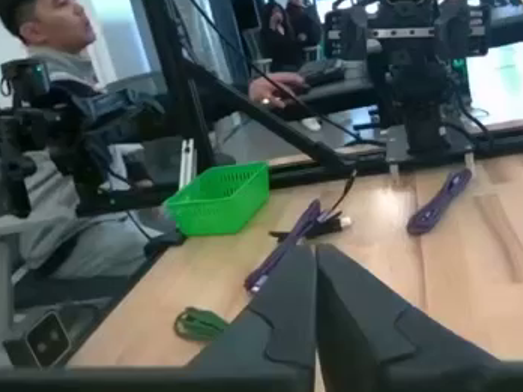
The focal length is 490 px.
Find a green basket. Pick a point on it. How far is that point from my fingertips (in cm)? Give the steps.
Where the fingertips would meet: at (315, 264), depth ~ 10.9 cm
Green basket: at (214, 206), depth ~ 65.2 cm
Forward = object depth - fingertip depth = 65.2 - 10.9 = 54.3 cm
Right of the fingertips ~ -8.3 cm
Down from the fingertips ~ 1.4 cm
Distance = sqrt(forward**2 + right**2 + down**2) = sqrt(54.3**2 + (-8.3)**2 + 1.4**2) = 54.9 cm
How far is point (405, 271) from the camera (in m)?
0.473
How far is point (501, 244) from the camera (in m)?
0.475
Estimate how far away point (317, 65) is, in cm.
140.4
